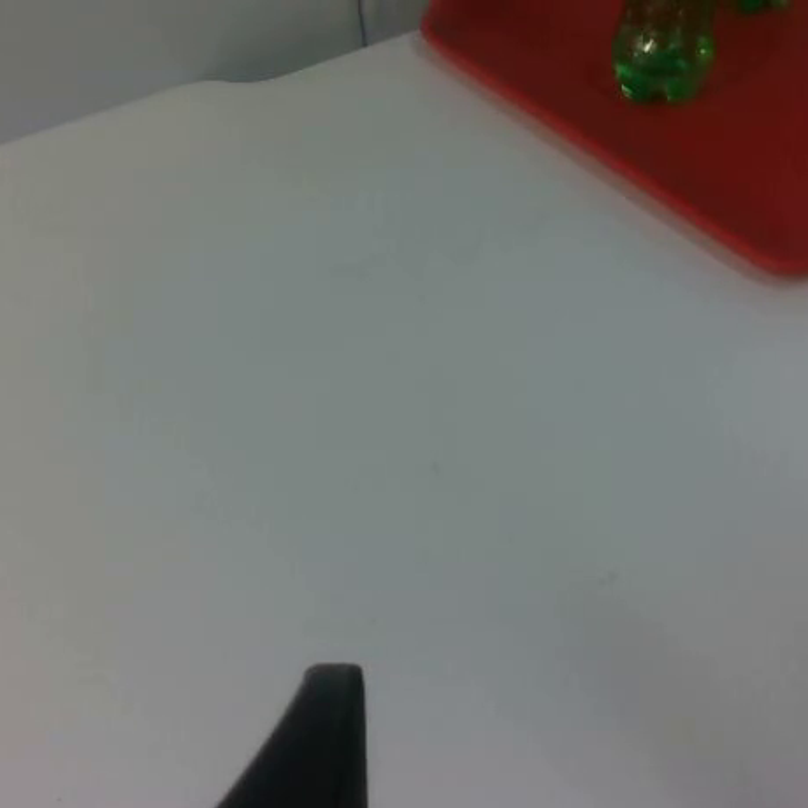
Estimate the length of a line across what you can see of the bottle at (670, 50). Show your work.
Actual size ≈ 6.0 cm
Endpoints: (613, 50), (714, 50)
Size in pixels = 714 − 613 = 101 px
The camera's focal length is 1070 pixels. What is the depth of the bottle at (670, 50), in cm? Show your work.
Distance from the camera = focal length × actual size ÷ size in pixels = 1070 × 6.0 ÷ 101 = 63.6 cm
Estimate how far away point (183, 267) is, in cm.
61.5
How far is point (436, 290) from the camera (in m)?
0.58
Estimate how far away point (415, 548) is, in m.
0.47
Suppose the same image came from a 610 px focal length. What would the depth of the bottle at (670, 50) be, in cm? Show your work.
Distance from the camera = focal length × actual size ÷ size in pixels = 610 × 6.0 ÷ 101 = 36.2 cm
